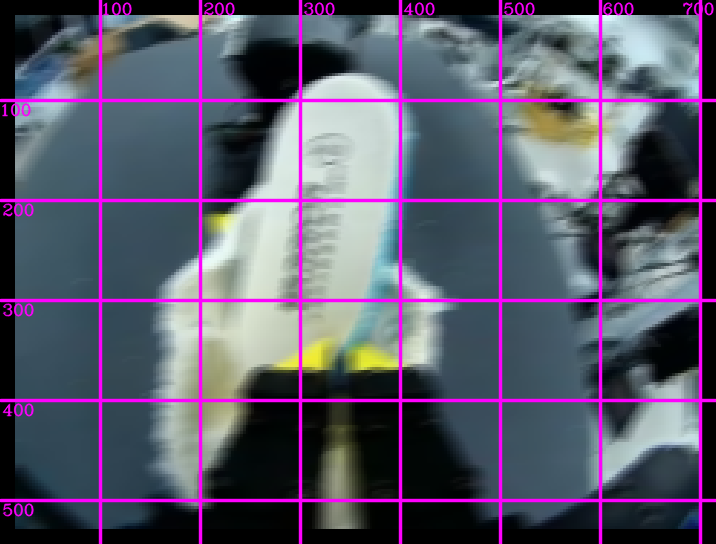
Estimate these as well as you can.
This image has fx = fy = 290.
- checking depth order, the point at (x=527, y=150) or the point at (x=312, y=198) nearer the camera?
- The point at (x=312, y=198).
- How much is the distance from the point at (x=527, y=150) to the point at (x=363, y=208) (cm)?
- 197.7 cm.
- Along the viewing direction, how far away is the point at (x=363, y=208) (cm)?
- 10.5 cm.
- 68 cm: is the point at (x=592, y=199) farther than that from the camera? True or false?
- True.
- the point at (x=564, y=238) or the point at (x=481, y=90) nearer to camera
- The point at (x=564, y=238).
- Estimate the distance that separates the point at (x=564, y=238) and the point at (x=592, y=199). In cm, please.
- 116.3 cm.
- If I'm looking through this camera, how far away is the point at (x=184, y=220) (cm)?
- 20.2 cm.
